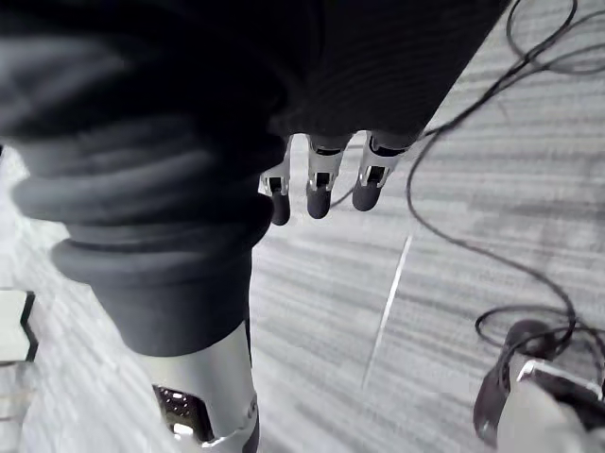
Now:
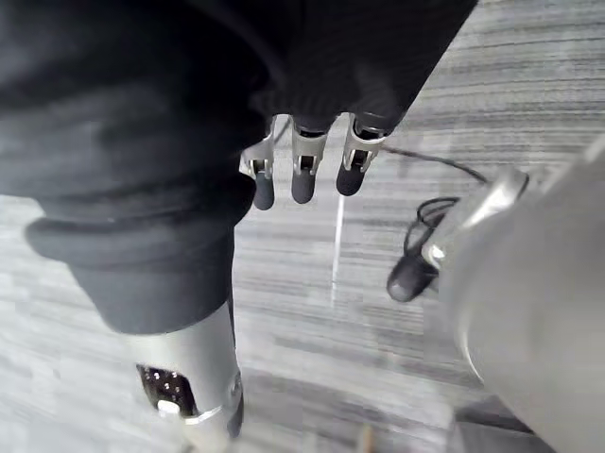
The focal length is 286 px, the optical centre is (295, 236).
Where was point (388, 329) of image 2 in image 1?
[425, 441]
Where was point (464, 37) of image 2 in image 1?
[566, 123]
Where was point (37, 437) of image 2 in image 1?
[82, 421]
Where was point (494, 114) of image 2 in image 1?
[600, 208]
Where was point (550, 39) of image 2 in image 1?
out of view
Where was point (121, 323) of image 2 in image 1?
on the gripper
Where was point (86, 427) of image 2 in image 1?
[118, 427]
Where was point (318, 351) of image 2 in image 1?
[338, 437]
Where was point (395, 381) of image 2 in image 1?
out of view
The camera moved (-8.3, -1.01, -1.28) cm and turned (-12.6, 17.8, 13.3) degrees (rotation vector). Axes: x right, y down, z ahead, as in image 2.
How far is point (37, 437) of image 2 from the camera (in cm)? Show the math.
Same point in image 1: (82, 421)
Lens distortion: too large to triangulate
Depth ≈ 112.2 cm
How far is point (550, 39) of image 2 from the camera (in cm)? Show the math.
Same point in image 1: out of view, so can't triangulate
Depth ≈ 48.0 cm
